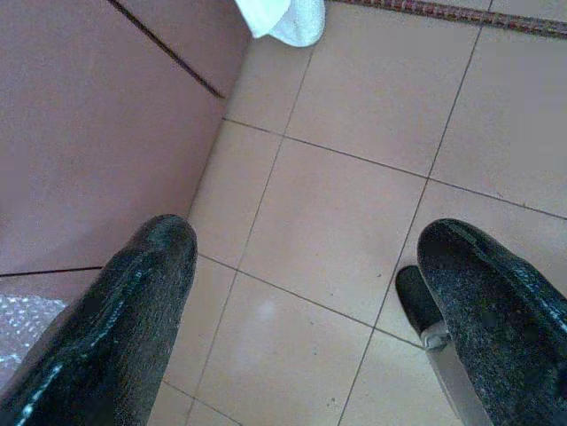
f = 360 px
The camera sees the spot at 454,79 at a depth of 0.65 m.
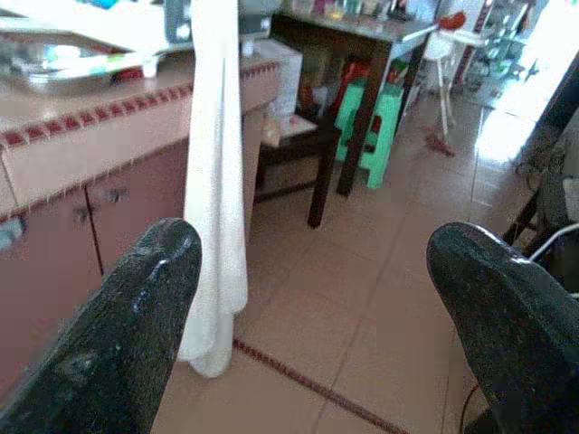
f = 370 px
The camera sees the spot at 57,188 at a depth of 0.39 m.
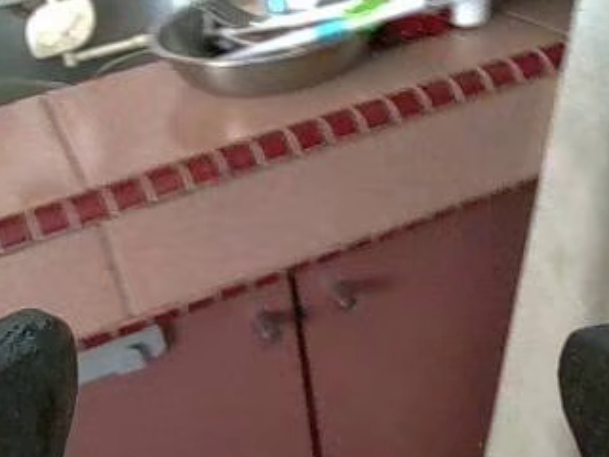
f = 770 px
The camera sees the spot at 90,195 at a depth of 0.36 m.
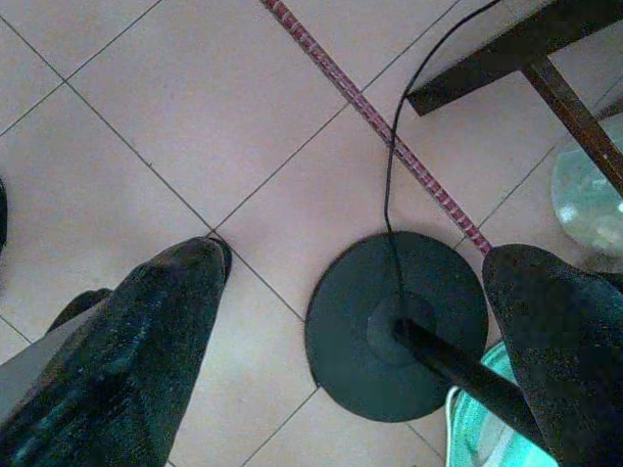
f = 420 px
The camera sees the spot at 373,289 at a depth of 0.65 m.
